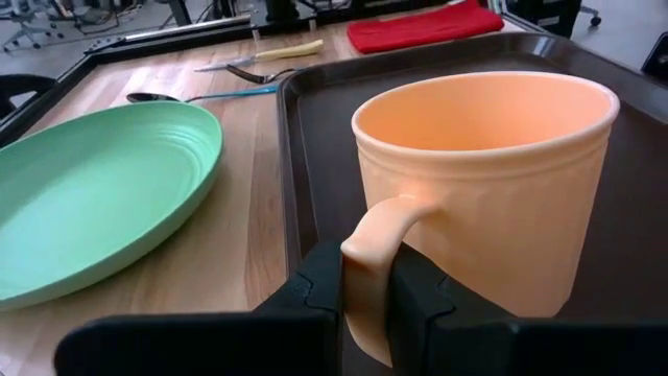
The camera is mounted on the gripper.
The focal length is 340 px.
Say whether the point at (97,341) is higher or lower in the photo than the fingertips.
lower
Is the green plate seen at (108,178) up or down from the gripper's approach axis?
down
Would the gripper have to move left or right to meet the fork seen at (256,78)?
left
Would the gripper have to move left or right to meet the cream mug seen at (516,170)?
right
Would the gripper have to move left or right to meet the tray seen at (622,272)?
right
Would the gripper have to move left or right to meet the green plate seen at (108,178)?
left
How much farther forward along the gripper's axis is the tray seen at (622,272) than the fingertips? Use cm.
7.8
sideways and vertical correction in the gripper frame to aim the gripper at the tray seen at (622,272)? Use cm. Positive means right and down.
16.3, 6.0
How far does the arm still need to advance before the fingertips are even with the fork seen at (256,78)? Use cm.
41.7
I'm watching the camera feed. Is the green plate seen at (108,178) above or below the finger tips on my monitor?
above
